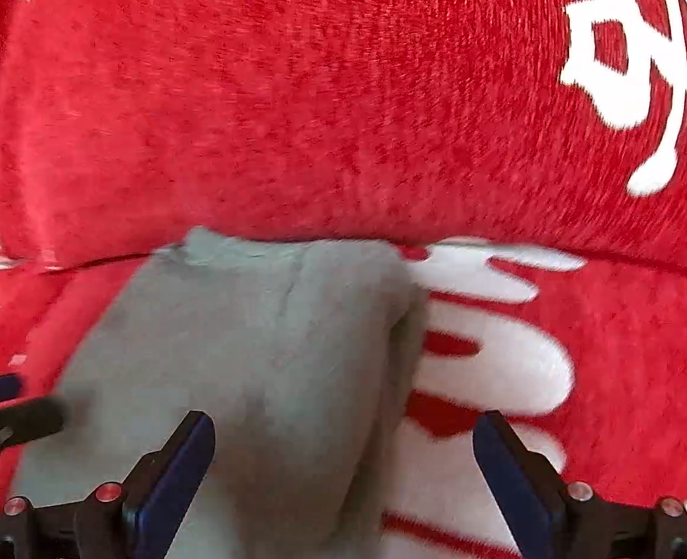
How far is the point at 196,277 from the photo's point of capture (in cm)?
24.6

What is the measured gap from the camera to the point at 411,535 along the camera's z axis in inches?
5.08

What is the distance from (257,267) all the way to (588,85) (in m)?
0.222

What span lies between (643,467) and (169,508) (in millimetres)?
203

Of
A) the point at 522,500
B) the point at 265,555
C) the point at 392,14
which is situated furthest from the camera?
the point at 392,14

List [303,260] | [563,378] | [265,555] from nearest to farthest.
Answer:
[265,555], [563,378], [303,260]

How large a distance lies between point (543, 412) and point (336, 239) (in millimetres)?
165

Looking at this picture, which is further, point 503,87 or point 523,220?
point 523,220

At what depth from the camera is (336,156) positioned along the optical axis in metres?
0.192

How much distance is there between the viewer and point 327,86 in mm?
167

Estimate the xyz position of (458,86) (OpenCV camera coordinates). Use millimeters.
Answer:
(54, -92, 151)

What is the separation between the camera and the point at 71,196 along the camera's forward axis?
0.255 metres

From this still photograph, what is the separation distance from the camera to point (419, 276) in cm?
24.3

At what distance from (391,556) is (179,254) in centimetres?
25.2

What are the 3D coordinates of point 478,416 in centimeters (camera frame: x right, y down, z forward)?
(6.7, 6.6, 16.5)

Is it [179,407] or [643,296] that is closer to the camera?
[179,407]

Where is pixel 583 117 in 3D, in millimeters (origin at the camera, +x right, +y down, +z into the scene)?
(116, -82, 140)

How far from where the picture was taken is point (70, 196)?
255 mm

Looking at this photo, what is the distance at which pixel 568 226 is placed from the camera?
0.187 meters

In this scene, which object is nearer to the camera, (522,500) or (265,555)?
(522,500)

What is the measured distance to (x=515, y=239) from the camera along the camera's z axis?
0.701ft

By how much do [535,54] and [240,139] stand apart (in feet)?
0.531

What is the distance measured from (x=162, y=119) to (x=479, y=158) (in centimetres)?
18.7
